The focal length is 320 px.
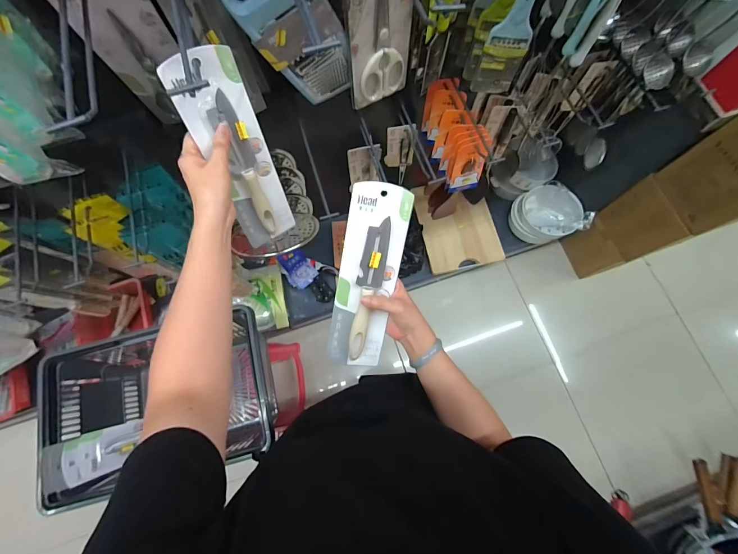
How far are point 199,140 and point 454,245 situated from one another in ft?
3.924

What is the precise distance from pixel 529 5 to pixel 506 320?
1.542 meters

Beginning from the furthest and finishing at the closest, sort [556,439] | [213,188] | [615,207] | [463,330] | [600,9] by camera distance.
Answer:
[463,330] → [556,439] → [615,207] → [600,9] → [213,188]

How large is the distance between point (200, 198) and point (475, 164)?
2.164 feet

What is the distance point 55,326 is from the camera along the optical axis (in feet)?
4.489

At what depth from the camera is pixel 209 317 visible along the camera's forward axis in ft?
1.313

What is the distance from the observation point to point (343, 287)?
481mm

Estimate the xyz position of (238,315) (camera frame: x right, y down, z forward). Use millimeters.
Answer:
(-304, 90, 753)

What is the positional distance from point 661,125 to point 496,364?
52.82 inches

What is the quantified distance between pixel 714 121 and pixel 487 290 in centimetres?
109.6

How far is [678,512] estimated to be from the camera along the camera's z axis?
3.740 ft

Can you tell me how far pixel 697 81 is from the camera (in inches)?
34.76

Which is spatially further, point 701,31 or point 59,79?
point 701,31

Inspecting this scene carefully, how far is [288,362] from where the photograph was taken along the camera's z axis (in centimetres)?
148.2

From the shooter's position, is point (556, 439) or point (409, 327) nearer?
point (409, 327)

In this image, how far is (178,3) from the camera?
45.2 centimetres

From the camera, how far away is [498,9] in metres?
0.534

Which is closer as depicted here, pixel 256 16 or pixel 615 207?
pixel 256 16

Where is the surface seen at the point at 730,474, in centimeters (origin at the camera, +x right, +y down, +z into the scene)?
(137.7, 75.2, 123.2)

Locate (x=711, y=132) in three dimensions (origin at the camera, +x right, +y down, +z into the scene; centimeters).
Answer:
(92.7, -39.1, 87.4)

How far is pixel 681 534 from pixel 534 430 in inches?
25.75

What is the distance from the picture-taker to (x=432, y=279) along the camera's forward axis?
1.459 m

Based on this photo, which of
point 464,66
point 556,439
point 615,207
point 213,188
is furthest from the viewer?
point 556,439
